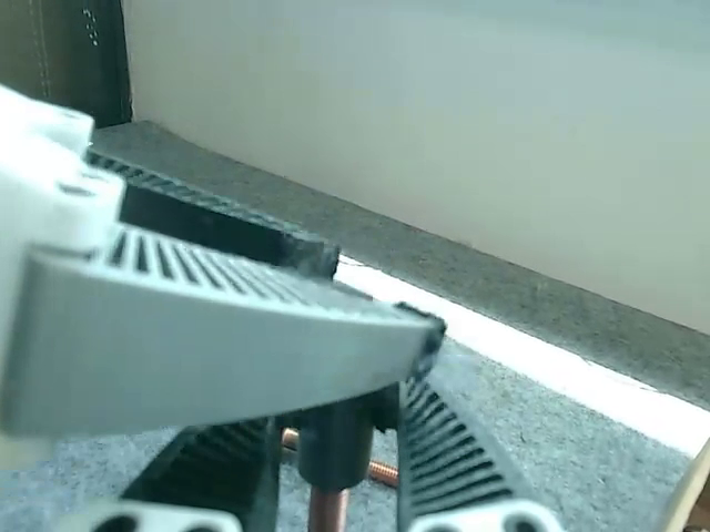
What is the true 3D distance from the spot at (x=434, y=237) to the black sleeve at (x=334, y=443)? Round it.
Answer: 43 cm
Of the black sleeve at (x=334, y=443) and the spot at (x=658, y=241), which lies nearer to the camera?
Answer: The black sleeve at (x=334, y=443)
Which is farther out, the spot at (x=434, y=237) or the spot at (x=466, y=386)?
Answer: The spot at (x=434, y=237)
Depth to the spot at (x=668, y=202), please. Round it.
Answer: 41 cm
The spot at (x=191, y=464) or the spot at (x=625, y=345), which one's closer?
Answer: The spot at (x=191, y=464)
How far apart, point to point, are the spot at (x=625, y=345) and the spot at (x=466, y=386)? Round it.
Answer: 15 cm
